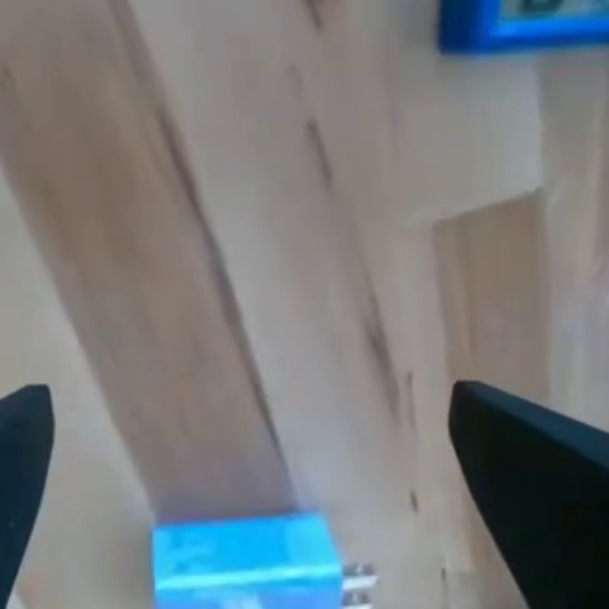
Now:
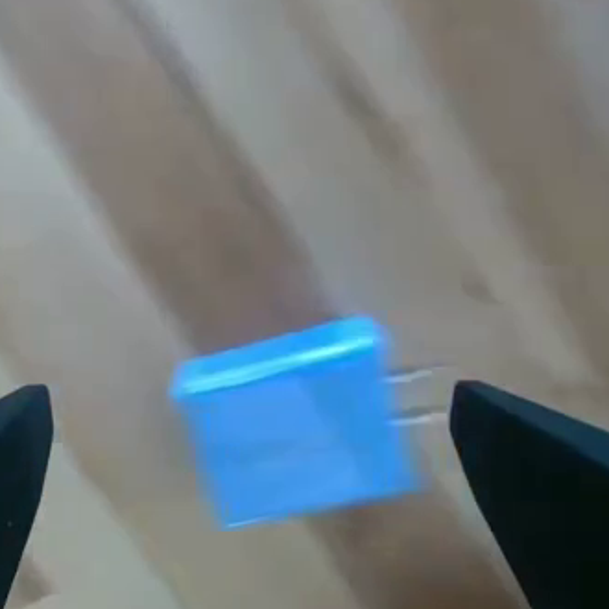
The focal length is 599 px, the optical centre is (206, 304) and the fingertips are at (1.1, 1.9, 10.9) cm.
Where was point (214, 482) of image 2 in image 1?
out of view
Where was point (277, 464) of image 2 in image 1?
out of view
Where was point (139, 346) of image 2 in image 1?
[100, 499]
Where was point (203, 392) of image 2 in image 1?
[175, 590]
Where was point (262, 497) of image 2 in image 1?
out of view
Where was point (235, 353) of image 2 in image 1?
[200, 534]
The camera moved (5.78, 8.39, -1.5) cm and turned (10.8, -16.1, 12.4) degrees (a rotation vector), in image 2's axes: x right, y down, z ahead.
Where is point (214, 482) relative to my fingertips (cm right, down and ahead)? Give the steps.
Match in image 1: out of view, so can't triangulate
Depth ≈ 16.4 cm
Right of the camera = (x - centre x) × depth / focal length = (214 - 206) × 16.4 / 599 = 0.2 cm
Down from the camera = (y - centre y) × depth / focal length = (482 - 304) × 16.4 / 599 = 4.9 cm
From the fingertips = (right, down, depth) - fingertips = (0.2, 4.9, 16.4) - (1.1, 1.9, 10.9) = (-0.9, 3.0, 5.5) cm
Is that point where the fingertips would close? no
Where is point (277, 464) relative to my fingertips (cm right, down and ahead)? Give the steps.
Match in image 1: out of view, so can't triangulate
Depth ≈ 16.1 cm
Right of the camera = (x - centre x) × depth / focal length = (277 - 206) × 16.1 / 599 = 1.9 cm
Down from the camera = (y - centre y) × depth / focal length = (464 - 304) × 16.1 / 599 = 4.3 cm
From the fingertips = (right, down, depth) - fingertips = (1.9, 4.3, 16.1) - (1.1, 1.9, 10.9) = (0.8, 2.4, 5.2) cm
Is that point where the fingertips would close? no
